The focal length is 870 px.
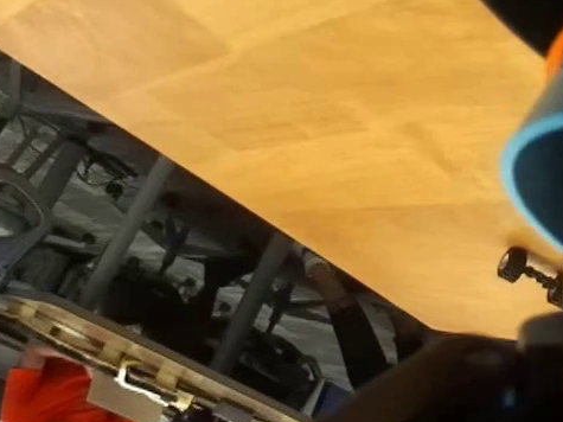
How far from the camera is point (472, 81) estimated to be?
1.236ft

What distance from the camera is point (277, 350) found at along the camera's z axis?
408.5 centimetres

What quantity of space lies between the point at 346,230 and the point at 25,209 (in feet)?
7.771

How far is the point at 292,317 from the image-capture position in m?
4.169

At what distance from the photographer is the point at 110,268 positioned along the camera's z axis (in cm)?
301.7

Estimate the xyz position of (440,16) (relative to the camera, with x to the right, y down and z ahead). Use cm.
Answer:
(6.3, -7.9, 34.4)

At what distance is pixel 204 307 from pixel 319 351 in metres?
0.594

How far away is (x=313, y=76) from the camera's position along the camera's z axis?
17.61 inches

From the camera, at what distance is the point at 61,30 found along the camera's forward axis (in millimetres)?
549

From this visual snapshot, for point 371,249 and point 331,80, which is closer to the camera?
point 331,80

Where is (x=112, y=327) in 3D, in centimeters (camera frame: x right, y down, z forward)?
(-46.7, 33.3, 263.6)

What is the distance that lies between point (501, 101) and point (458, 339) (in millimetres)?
279

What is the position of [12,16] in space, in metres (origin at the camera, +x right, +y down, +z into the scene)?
(-0.156, -0.117, 0.564)

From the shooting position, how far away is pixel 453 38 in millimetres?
353

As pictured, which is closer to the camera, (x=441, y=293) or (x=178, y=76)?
(x=178, y=76)

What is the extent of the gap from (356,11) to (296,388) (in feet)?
12.437

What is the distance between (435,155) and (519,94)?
0.101m

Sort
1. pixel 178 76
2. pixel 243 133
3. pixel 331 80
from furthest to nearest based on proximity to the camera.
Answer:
pixel 243 133
pixel 178 76
pixel 331 80

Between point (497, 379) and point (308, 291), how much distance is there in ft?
12.489

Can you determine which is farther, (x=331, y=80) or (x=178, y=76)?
(x=178, y=76)

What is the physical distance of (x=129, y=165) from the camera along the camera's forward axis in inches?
141.42

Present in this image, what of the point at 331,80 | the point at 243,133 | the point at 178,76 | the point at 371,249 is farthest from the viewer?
the point at 371,249

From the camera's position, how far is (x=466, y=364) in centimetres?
11.4
